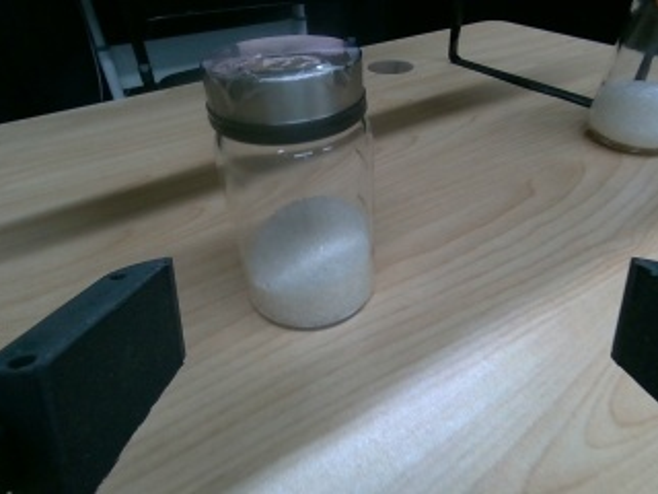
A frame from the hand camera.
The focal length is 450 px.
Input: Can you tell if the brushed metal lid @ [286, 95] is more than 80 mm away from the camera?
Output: yes
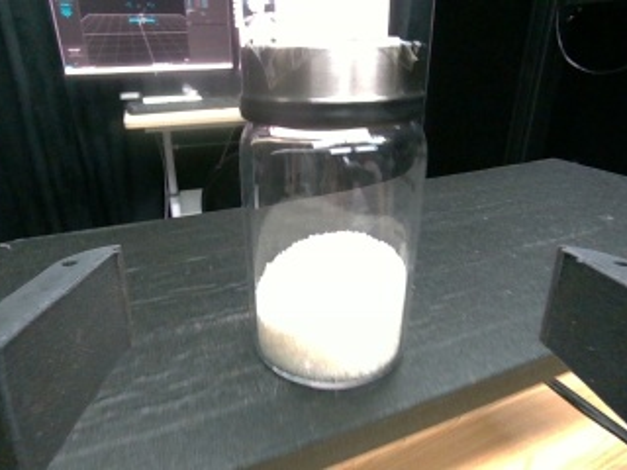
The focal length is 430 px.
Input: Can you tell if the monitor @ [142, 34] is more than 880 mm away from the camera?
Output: yes
